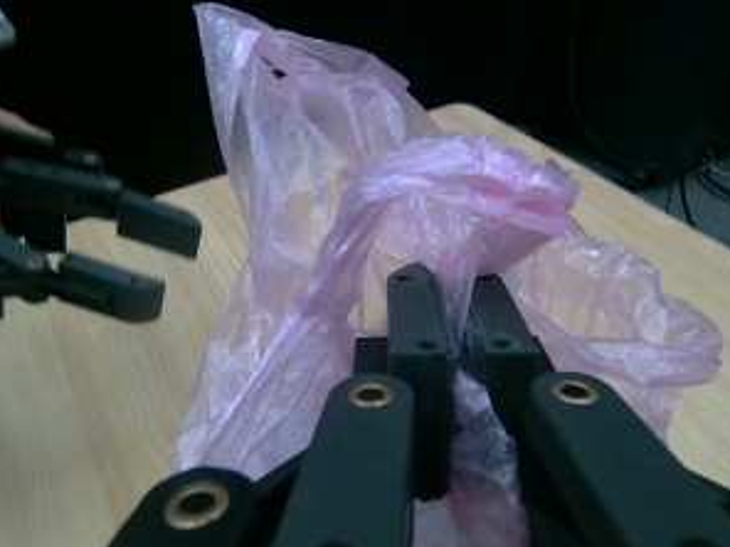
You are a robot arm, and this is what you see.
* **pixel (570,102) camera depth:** 151.1 cm
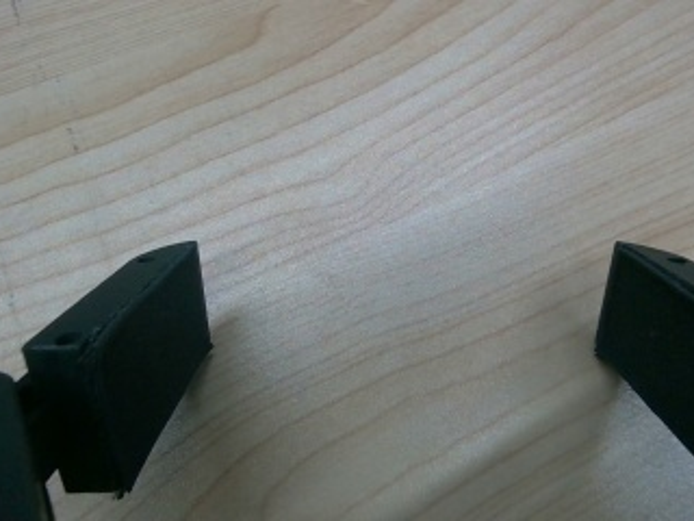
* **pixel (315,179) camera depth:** 11.8 cm
